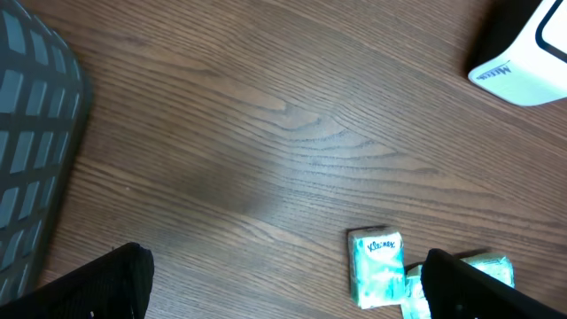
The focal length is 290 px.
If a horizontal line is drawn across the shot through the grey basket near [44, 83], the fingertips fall below it.
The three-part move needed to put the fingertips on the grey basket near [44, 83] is 6.0 inches left, 1.4 inches up and 4.4 inches forward.
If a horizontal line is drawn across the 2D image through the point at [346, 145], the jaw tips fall below it.
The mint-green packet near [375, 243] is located 8.5 inches from the end effector's fingertips.
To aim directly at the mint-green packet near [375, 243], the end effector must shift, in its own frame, down.
